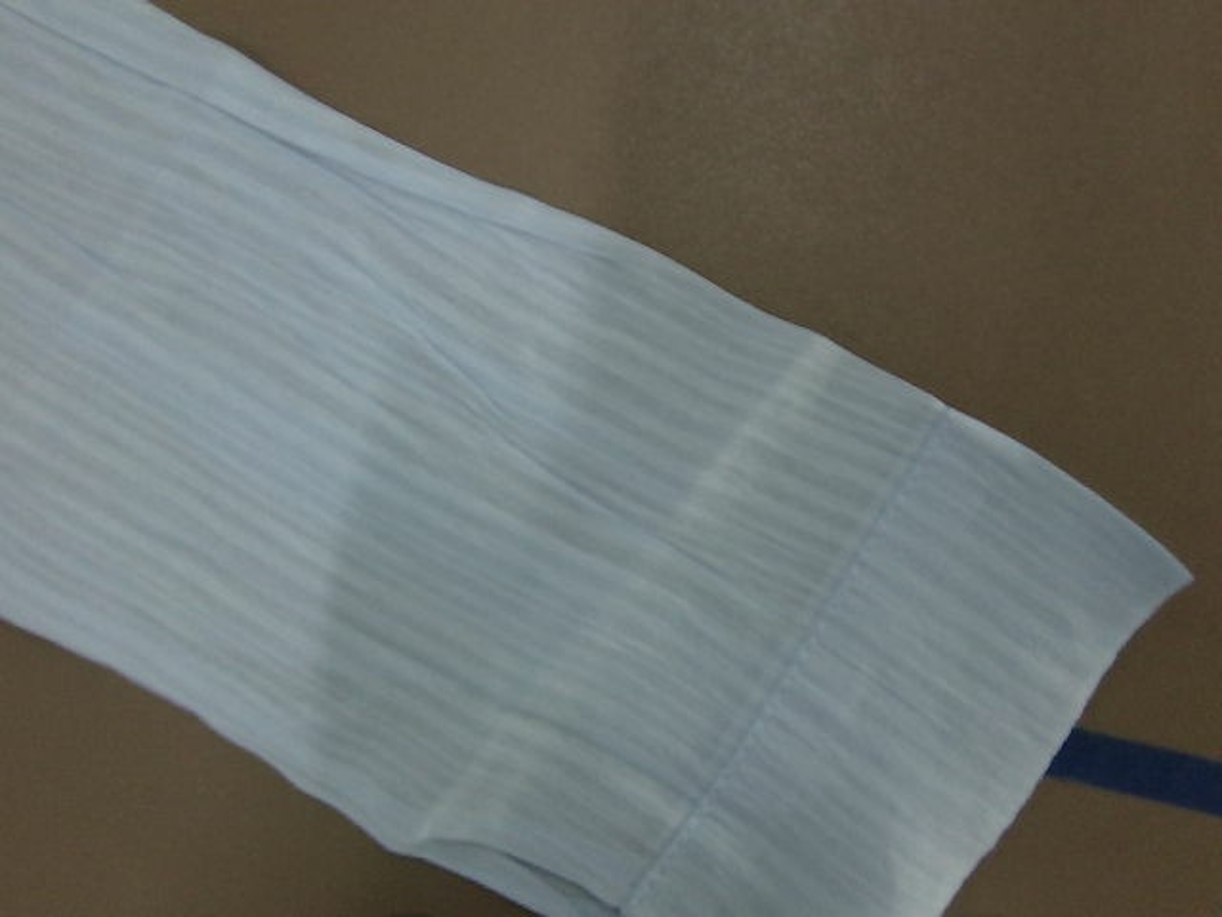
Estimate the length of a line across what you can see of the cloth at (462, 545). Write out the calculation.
True size ≈ 12.1 cm
Endpoints: (331, 803), (620, 238)
Size in pixels = √((620 − 331)² + (803 − 238)²) = 635 px
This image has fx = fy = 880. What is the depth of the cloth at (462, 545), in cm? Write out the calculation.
Distance = focal length × true size ÷ size in pixels = 880 × 12.1 ÷ 635 = 16.8 cm
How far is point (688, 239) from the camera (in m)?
0.167
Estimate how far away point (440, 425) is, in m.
0.169
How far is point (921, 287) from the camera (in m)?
0.165
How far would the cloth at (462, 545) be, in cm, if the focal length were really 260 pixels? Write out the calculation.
Distance = focal length × true size ÷ size in pixels = 260 × 12.1 ÷ 635 = 5.0 cm
